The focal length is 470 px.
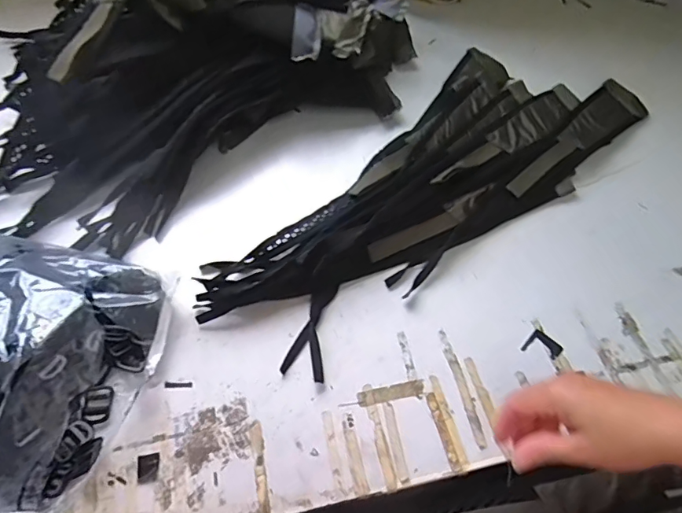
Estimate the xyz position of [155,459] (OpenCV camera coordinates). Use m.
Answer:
(-0.173, 0.190, 0.443)

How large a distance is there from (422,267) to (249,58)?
0.33 meters

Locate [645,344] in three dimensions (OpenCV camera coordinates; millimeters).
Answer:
(330, 95, 513)

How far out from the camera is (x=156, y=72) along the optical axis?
60.0 centimetres

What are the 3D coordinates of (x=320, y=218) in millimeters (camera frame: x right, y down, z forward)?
(-25, -45, 566)

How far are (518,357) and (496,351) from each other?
2.3cm

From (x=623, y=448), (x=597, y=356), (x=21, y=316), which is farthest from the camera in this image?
(x=597, y=356)

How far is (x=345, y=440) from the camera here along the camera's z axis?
17.94 inches

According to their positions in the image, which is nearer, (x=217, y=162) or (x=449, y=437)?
(x=449, y=437)

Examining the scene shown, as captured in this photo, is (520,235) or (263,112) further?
(263,112)

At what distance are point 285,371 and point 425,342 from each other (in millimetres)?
151

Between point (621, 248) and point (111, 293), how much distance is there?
0.61 meters

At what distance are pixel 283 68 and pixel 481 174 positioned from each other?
0.933 ft

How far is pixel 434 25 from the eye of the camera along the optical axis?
792mm

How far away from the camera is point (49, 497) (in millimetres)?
410

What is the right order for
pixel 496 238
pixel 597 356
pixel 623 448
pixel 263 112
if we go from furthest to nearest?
pixel 263 112 → pixel 496 238 → pixel 597 356 → pixel 623 448

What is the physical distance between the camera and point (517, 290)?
21.28 inches

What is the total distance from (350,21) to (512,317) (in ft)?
1.41

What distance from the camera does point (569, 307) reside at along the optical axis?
0.54m

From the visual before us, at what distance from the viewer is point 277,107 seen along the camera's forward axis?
2.204 ft

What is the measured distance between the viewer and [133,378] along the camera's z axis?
1.576 ft

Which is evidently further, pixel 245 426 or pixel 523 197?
pixel 523 197

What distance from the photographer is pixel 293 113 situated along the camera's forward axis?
68.0cm
